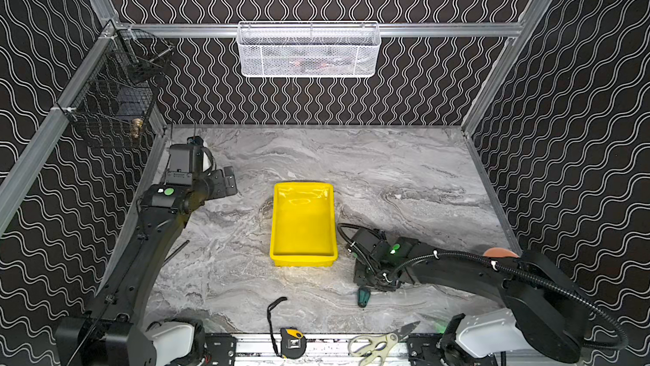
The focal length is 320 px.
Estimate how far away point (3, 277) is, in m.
0.593
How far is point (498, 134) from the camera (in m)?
1.083
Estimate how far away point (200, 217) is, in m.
0.988
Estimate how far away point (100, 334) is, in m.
0.431
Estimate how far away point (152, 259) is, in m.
0.475
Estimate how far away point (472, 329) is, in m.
0.611
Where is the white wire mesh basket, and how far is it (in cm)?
(322, 46), 61.2 cm
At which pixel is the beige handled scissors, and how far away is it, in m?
(372, 350), 0.759 m
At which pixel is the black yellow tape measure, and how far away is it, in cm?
(293, 341), 74.7 cm
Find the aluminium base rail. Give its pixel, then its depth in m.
(380, 353), 0.755 m
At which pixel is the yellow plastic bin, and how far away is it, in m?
(304, 229), 0.971 m
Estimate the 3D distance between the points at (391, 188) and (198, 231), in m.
0.625
